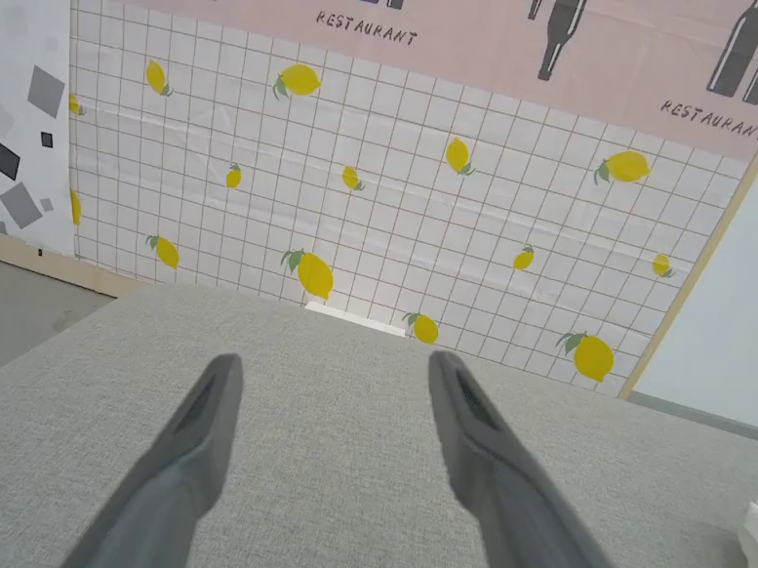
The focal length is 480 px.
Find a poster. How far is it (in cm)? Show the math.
Location: (446, 167)
Edge pixels: (79, 197), (733, 197)
Apparent span = 733 - 79 = 654 px
True span: about 125.6 cm
Depth = focal length * true span / apparent span = 480 * 125.6 / 654 = 92.2 cm
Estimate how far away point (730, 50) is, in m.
0.707
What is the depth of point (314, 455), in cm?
32.0
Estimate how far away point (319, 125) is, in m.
0.884
